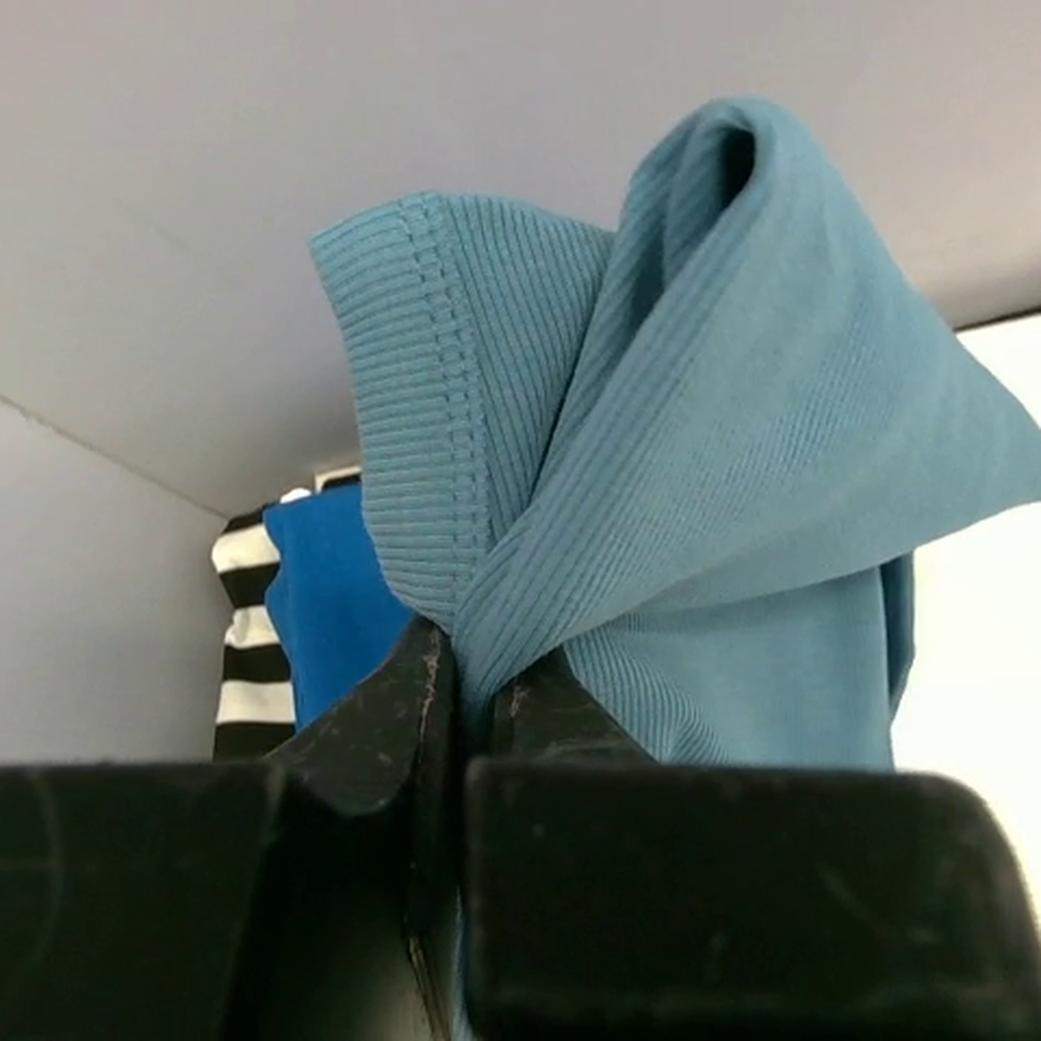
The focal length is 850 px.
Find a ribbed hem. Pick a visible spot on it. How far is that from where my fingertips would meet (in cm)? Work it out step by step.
Where the fingertips would meet: pixel (492, 624), depth ≈ 14.9 cm
Ribbed hem: pixel (389, 270), depth ≈ 11.3 cm
Forward = object depth - fingertip depth = 11.3 - 14.9 = -3.6 cm
Right of the fingertips ≈ -1.2 cm
Down from the fingertips ≈ -5.1 cm
Distance = √(forward² + right² + down²) = √((-3.6)² + (-1.2)² + (-5.1)²) = 6.4 cm
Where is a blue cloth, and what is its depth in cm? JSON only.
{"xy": [335, 612], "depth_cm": 32.0}
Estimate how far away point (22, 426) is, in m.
0.322
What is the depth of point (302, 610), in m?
0.326
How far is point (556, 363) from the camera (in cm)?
11.8
